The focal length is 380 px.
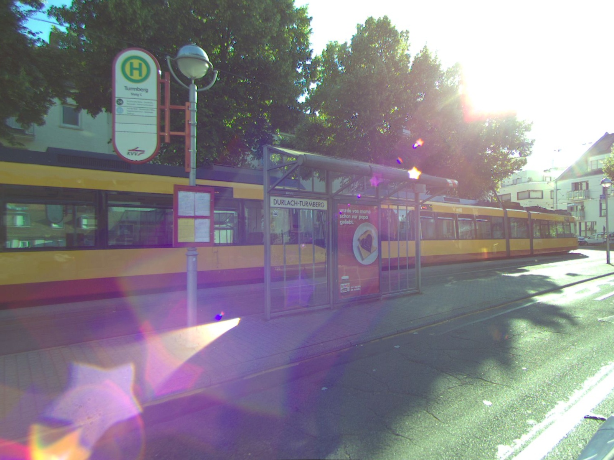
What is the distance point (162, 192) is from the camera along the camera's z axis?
31.6 feet

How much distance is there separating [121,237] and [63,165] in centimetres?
196

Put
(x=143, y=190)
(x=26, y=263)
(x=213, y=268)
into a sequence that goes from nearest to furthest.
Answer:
(x=26, y=263) → (x=143, y=190) → (x=213, y=268)

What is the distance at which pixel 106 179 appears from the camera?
8891 millimetres

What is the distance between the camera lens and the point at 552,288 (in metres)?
9.57

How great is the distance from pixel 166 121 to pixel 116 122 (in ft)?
1.90

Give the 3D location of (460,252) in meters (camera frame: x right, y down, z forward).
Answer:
(7.43, 1.05, 18.21)

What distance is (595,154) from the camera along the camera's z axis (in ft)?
188

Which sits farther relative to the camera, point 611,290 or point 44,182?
point 611,290

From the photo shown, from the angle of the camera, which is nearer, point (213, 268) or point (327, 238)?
point (327, 238)

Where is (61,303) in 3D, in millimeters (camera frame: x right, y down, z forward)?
(-5005, 1448, 7943)

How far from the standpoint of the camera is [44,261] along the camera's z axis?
811cm

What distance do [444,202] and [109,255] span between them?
14.1 m

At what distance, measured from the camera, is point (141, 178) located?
9.30m

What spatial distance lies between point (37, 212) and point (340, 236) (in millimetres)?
6293

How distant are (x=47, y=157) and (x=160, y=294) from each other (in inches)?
146

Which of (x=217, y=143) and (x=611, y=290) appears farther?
(x=217, y=143)

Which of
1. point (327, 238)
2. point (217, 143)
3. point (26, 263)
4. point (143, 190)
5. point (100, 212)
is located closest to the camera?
point (327, 238)

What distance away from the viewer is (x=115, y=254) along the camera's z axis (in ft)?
29.2

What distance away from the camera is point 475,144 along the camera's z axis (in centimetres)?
2553

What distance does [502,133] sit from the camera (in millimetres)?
24655

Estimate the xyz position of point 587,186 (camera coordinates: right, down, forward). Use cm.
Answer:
(4276, -639, 5677)

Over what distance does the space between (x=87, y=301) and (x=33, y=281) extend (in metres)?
1.06
